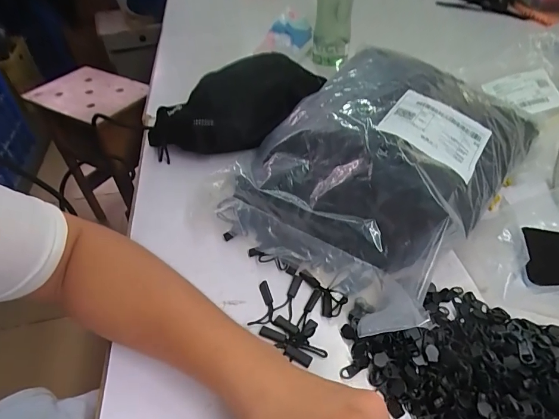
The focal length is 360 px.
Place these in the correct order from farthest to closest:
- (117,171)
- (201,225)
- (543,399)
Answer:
(117,171) > (201,225) > (543,399)

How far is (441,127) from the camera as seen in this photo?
0.365m

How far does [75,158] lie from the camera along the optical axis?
1.246 m

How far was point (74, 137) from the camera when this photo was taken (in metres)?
1.157

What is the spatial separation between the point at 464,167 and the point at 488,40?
0.783 m

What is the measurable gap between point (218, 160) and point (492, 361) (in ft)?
1.215

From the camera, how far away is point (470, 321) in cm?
32.2

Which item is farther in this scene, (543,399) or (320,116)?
(320,116)

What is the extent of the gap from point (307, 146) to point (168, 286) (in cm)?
20.1

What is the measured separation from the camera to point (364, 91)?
421 millimetres

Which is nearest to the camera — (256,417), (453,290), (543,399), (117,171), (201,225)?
(256,417)

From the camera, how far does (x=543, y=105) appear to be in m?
0.556

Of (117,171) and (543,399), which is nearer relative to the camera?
(543,399)

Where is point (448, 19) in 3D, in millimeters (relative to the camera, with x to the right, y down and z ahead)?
(437, -492, 932)

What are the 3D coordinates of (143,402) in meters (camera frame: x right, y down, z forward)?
(-0.106, 0.151, 0.282)

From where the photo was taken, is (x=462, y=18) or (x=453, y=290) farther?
(x=462, y=18)

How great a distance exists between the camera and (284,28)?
0.668 m

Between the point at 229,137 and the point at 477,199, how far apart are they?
300 millimetres

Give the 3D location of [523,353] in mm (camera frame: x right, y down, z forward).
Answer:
(198, 117, 292)

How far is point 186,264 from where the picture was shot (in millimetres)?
393

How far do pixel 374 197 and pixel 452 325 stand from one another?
0.434 ft

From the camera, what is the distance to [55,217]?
29.1cm

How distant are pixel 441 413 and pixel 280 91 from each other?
407 mm
